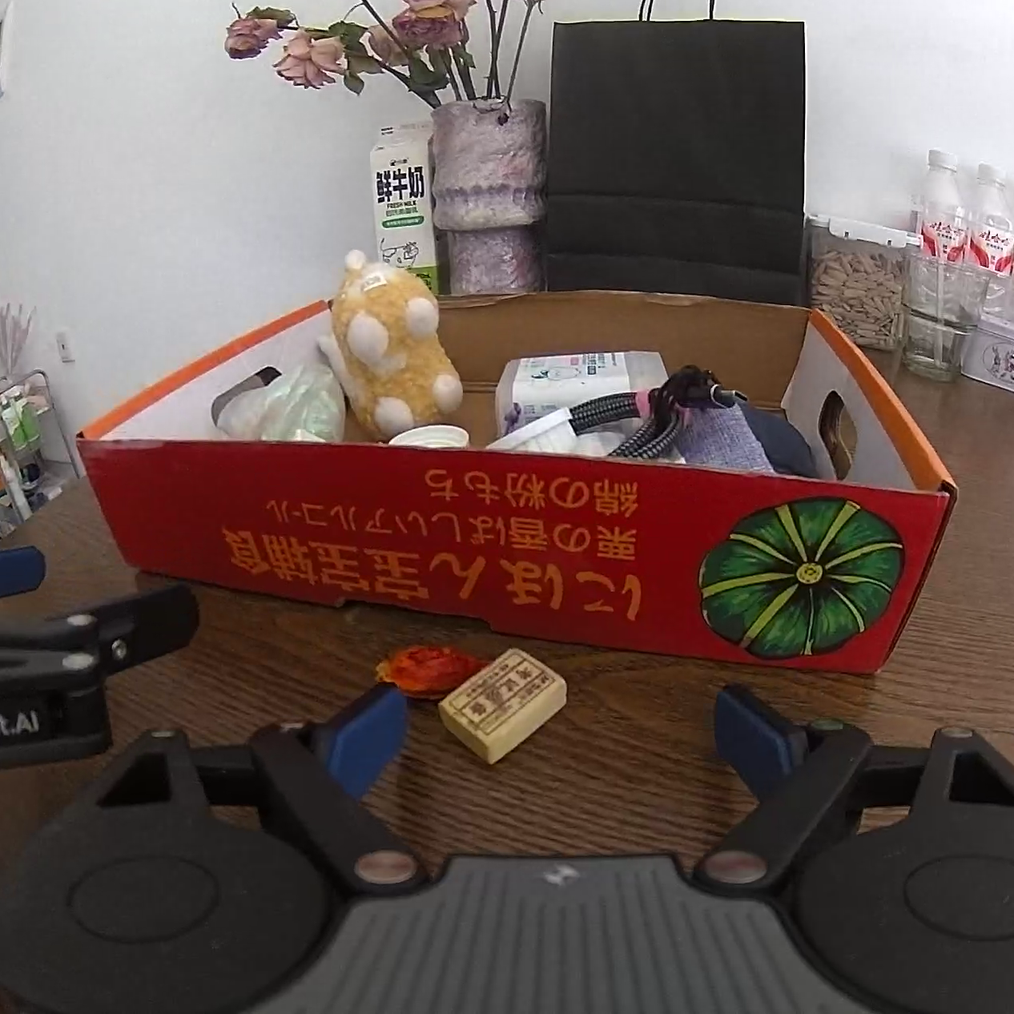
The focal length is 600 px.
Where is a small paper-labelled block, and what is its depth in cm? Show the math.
Pixel: (511, 698)
Endpoints: (480, 671), (530, 735)
Apparent span = √((530 - 480)² + (735 - 671)²) = 81 px
Physical span ≈ 2.4 cm
Distance = focal length · physical span / apparent span = 600 · 2.4 / 81 = 17.8 cm
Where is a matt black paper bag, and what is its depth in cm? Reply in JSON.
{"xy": [675, 126], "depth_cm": 45.5}
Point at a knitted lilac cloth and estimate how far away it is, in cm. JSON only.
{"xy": [720, 437], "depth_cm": 21.0}
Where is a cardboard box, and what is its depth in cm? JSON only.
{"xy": [680, 560], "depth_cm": 16.4}
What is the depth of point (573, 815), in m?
0.146
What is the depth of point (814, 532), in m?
0.150
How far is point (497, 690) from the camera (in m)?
0.167
